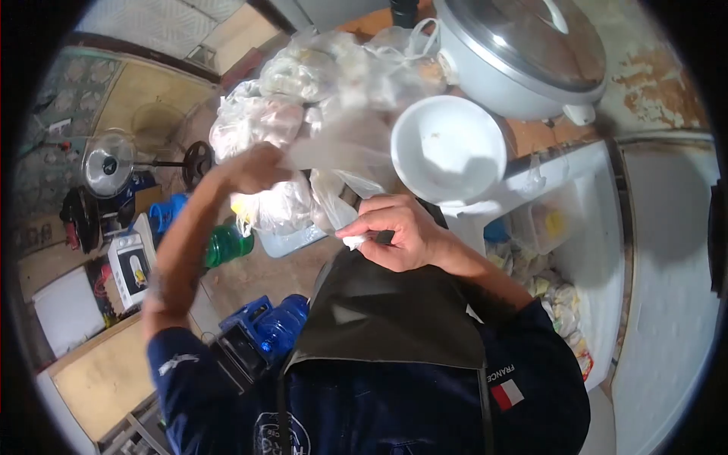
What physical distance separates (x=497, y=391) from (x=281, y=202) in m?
0.573

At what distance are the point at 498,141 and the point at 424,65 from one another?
26.1 centimetres

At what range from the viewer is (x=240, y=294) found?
1693 mm

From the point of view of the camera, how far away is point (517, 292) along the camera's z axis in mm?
304

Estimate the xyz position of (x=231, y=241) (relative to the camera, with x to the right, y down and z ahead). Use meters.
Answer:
(-0.931, 0.023, 1.407)

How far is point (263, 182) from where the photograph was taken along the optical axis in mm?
301

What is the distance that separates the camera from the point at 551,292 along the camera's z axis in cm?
87.7

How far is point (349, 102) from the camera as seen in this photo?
52.4 centimetres

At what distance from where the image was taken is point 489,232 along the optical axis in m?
0.921

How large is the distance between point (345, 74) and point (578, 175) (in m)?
0.779

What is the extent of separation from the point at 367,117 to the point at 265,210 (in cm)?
35.2

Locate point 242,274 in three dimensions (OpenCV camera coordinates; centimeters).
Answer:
(-97.9, 28.4, 162.9)

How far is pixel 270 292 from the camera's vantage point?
1.621 metres

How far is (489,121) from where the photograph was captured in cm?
44.9

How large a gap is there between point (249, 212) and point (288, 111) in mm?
286

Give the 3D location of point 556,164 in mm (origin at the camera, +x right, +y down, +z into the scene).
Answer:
(521, -206, 471)

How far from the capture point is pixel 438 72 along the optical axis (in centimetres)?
46.7
